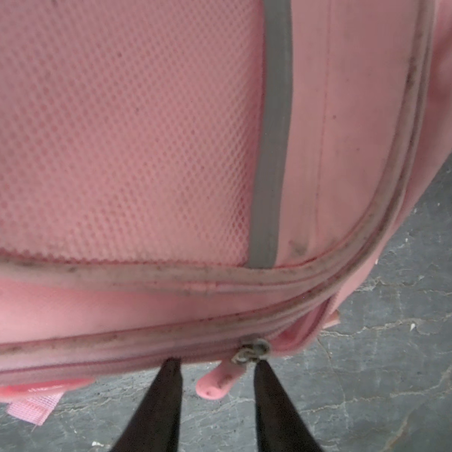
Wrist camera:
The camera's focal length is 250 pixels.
[request] Does the robot need to move its hand up or down, as its camera sees things, to point at the bag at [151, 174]?
[reply] Up
[request] Find the left/right offset of the bag relative to the tips of the gripper. In centimeters, please.
[reply] 1.9 centimeters left
[request] Determine the axial distance between the fingertips and the bag. In centimeters, please.
[reply] 1.2 centimeters
